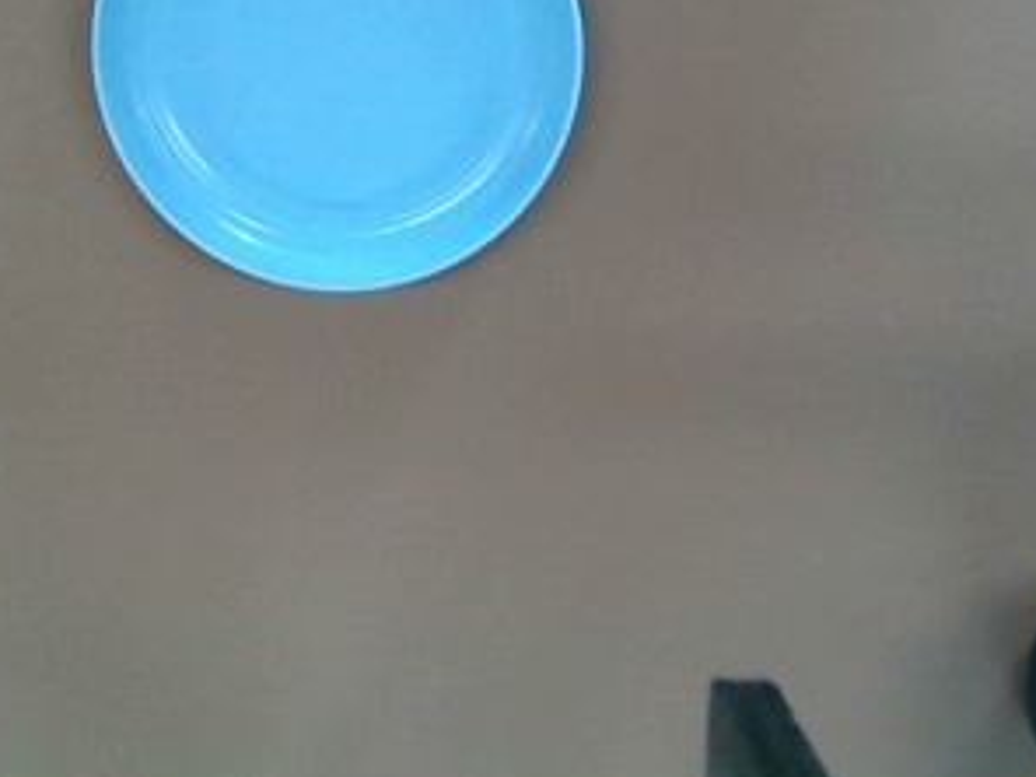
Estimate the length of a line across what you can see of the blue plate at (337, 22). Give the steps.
Actual size ≈ 20.0 cm
Edge pixels: (96, 49), (582, 49)
Size in the image = 582 − 96 = 486 px
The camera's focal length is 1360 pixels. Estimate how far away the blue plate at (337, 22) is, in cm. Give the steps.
Depth = focal length × actual size ÷ size in the image = 1360 × 20.0 ÷ 486 = 56.0 cm
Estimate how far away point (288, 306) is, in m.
0.60
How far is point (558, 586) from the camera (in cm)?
64.0
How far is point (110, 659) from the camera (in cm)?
65.4
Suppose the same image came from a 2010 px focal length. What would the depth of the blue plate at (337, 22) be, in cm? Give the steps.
Depth = focal length × actual size ÷ size in the image = 2010 × 20.0 ÷ 486 = 82.7 cm
